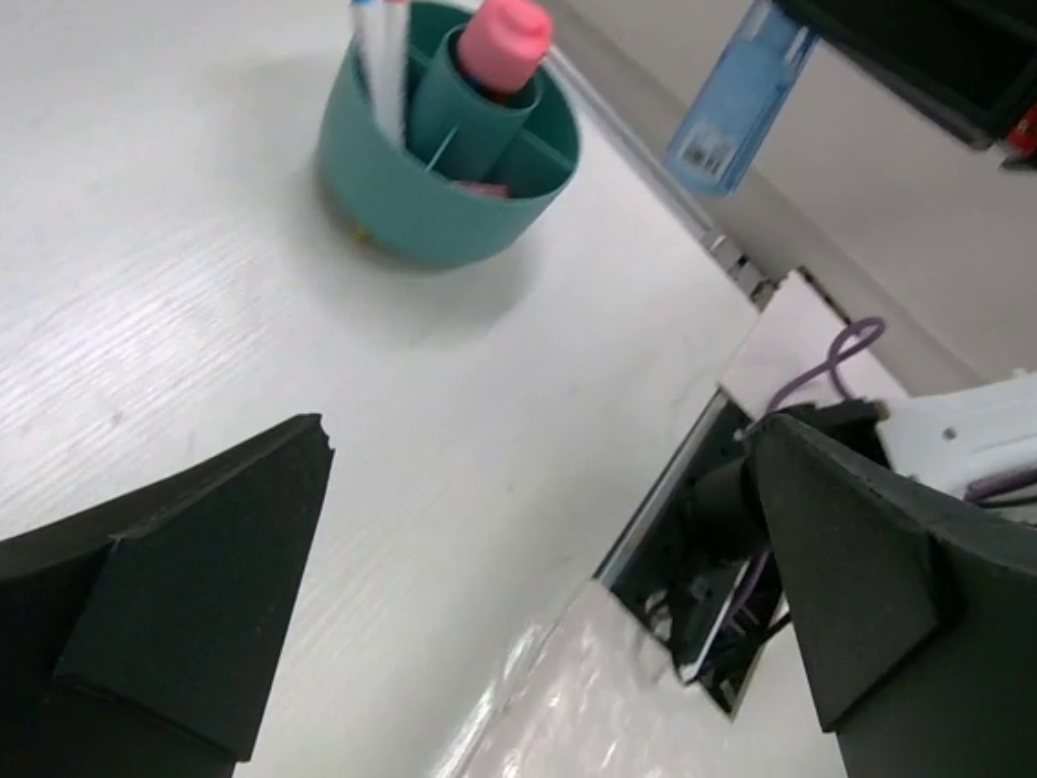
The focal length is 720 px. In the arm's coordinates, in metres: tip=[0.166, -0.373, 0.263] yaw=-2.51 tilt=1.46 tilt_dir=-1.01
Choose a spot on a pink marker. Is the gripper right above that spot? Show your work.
Pink marker: at (503, 44)
Where the gripper would land: (280, 627)
Gap right in the picture ~ 0.026 m
Gap up in the picture ~ 0.262 m
Picture right, in the arm's axes = (cos(yaw), sin(yaw)) = (cos(-2.51), sin(-2.51)) = (-0.807, -0.590)
Picture up, in the arm's axes = (-sin(yaw), cos(yaw)) = (0.590, -0.807)
Move = gap right * picture right + gap up * picture up = 0.026 * (-0.807, -0.590) + 0.262 * (0.590, -0.807) = (0.134, -0.227) m
New position = tip + move = (0.166, -0.373) + (0.134, -0.227) = (0.300, -0.600) m
Length of the move = sqrt(0.134**2 + (-0.227)**2) = 0.264 m
Lined up (within 0.02 m)? 0.264 >= 0.02, so no
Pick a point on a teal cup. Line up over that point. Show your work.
Teal cup: at (400, 195)
Where the gripper would land: (280, 627)
Gap right in the picture ~ 0.005 m
Gap up in the picture ~ 0.214 m
Picture right, in the arm's axes = (cos(yaw), sin(yaw)) = (cos(-2.51), sin(-2.51)) = (-0.807, -0.590)
Picture up, in the arm's axes = (-sin(yaw), cos(yaw)) = (0.590, -0.807)
Move = gap right * picture right + gap up * picture up = 0.005 * (-0.807, -0.590) + 0.214 * (0.590, -0.807) = (0.122, -0.176) m
New position = tip + move = (0.166, -0.373) + (0.122, -0.176) = (0.288, -0.549) m
Length of the move = sqrt(0.122**2 + (-0.176)**2) = 0.214 m
Already lined up (within 0.02 m)? 0.214 >= 0.02, so no
